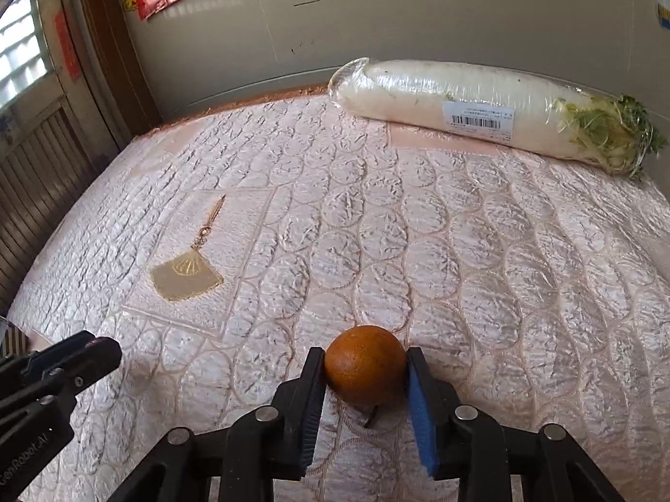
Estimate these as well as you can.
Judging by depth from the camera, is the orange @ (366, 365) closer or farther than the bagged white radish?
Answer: closer
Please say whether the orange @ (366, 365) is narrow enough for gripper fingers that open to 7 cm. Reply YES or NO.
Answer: YES
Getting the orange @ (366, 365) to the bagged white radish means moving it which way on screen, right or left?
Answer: right
